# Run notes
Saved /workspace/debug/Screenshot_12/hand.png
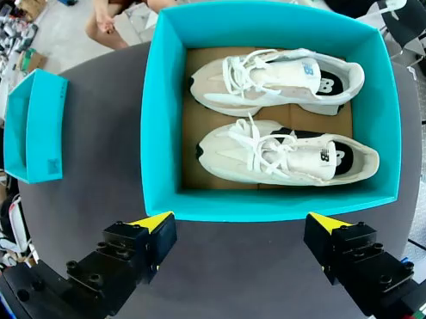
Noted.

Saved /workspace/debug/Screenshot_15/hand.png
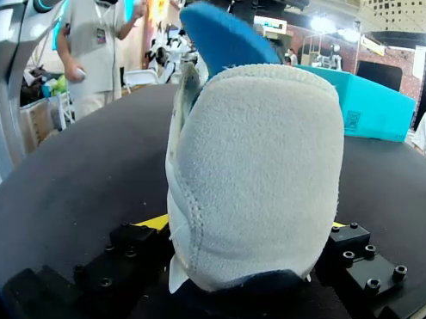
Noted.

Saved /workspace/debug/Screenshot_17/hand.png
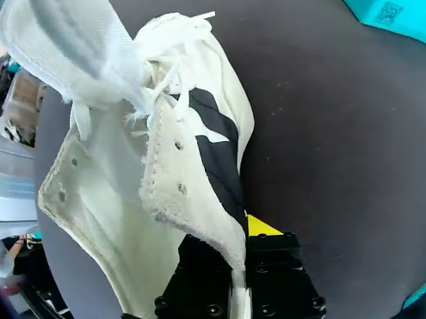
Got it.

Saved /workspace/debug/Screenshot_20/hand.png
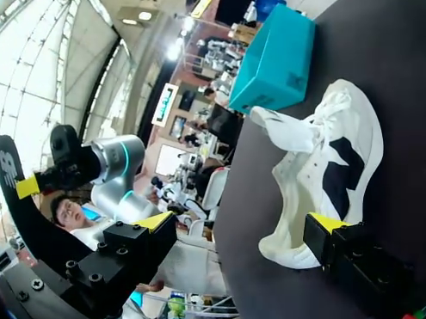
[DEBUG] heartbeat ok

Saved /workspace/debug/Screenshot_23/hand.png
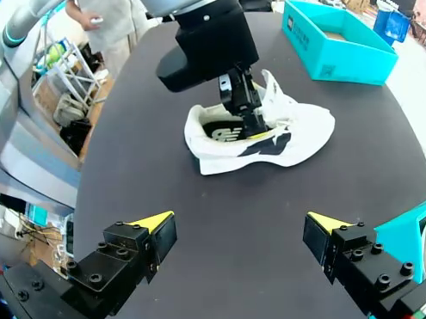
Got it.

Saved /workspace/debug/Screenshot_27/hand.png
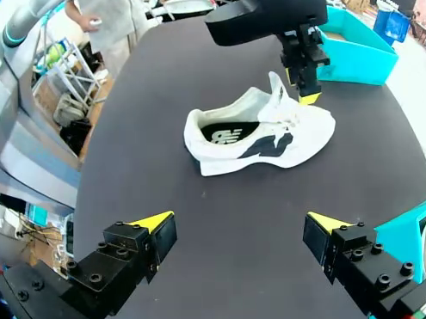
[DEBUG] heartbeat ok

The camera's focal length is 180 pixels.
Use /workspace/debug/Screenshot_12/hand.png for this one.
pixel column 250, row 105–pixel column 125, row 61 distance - 331 millimetres
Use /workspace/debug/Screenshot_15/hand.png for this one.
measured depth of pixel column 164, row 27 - 3733 millimetres
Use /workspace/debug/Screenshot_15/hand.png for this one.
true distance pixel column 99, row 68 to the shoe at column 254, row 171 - 1046 millimetres
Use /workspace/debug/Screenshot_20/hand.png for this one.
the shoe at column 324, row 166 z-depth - 173 millimetres
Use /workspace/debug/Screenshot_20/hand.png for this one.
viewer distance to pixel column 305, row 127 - 188 millimetres
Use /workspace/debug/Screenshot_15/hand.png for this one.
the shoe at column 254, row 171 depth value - 50 millimetres
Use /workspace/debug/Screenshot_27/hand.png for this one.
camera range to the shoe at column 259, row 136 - 261 millimetres
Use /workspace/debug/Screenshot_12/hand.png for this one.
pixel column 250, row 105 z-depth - 267 millimetres
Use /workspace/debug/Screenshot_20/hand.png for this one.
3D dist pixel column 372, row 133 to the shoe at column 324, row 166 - 88 millimetres
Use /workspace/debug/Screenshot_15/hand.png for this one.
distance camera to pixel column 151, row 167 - 219 millimetres
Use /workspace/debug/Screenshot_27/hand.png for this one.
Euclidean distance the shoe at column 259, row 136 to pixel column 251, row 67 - 306 millimetres
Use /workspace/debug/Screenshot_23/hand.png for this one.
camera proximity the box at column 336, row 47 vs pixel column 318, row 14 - the box at column 336, row 47
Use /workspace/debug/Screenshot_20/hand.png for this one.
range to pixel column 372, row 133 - 160 millimetres
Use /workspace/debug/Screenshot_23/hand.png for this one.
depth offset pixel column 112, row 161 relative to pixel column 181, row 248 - 102 millimetres
